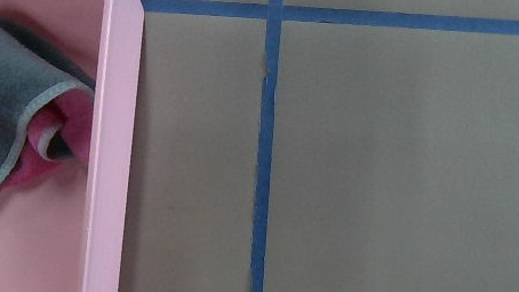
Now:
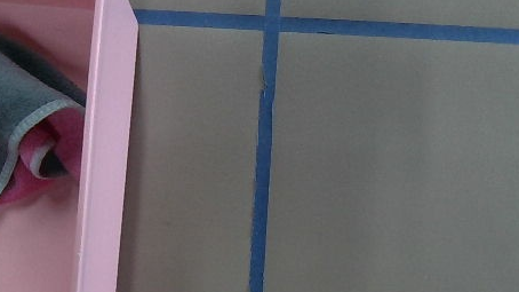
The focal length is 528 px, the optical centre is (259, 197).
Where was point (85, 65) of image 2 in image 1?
[93, 49]
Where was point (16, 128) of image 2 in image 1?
[25, 109]
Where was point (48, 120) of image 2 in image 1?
[56, 102]
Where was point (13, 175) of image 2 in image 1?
[20, 157]
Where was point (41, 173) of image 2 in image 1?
[48, 155]
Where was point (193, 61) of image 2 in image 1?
[198, 48]
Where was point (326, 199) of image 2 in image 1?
[326, 184]
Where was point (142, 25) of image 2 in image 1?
[148, 13]
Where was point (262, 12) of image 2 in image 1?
[265, 0]
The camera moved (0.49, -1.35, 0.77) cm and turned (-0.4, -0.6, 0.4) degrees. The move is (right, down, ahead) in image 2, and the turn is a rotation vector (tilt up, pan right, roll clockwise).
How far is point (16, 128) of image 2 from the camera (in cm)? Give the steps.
In image 1: (25, 109)
Lens distortion: small
Without the rotation = (25, 109) rotated by (0.4, 0.6, -0.4) degrees = (31, 107)
Parallax in y = 107 - 128 = -21 px
Pixels from centre = 107 - 197 = -90 px
Depth = (focal length × move down - pixels from centre × move ahead) / parallax = (528 × (-1.35) - (-90) × 0.77) / (-21) = (-712.8 - (-69.3)) / (-21) = -643.5 / (-21) = 30.6 cm
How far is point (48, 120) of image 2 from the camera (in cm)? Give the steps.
In image 1: (56, 102)
Lens distortion: small
Without the rotation = (56, 102) rotated by (0.4, 0.6, -0.4) degrees = (61, 100)
Parallax in y = 100 - 120 = -20 px
Pixels from centre = 100 - 197 = -97 px
Depth = (focal length × move down - pixels from centre × move ahead) / parallax = (528 × (-1.35) - (-97) × 0.77) / (-20) = (-712.8 - (-74.69)) / (-20) = -638.11 / (-20) = 31.9 cm
